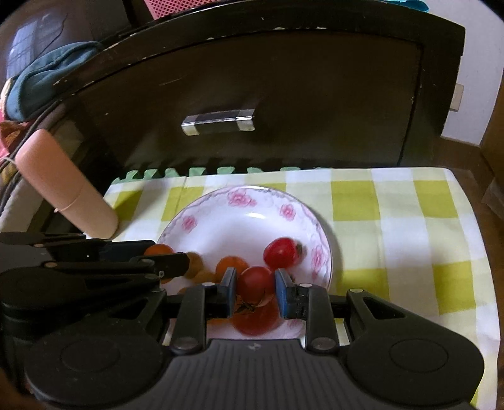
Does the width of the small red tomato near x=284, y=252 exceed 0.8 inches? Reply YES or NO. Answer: YES.
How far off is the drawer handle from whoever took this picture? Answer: 9.6 inches.
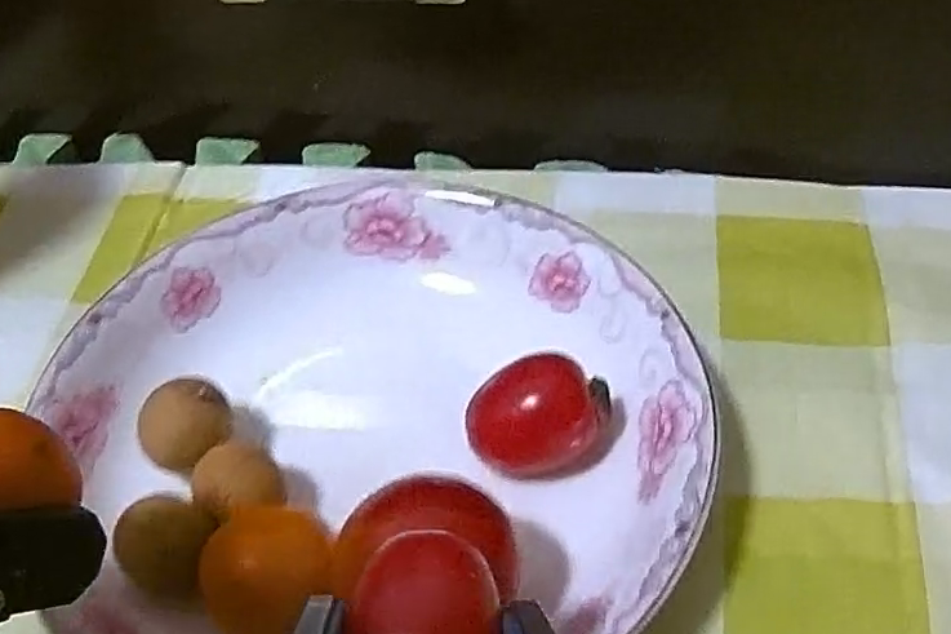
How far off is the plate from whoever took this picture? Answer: 11.7 inches.
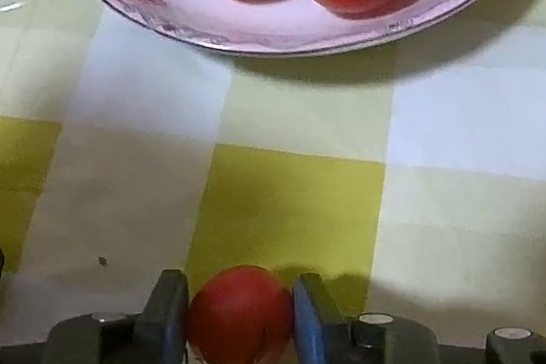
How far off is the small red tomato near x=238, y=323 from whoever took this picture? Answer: 5.2 inches.
